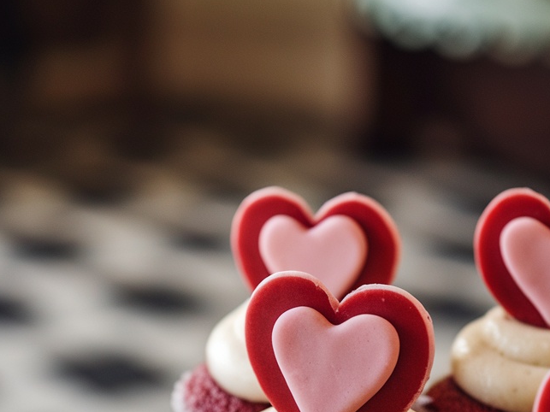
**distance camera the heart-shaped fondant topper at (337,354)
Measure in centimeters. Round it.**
46 cm

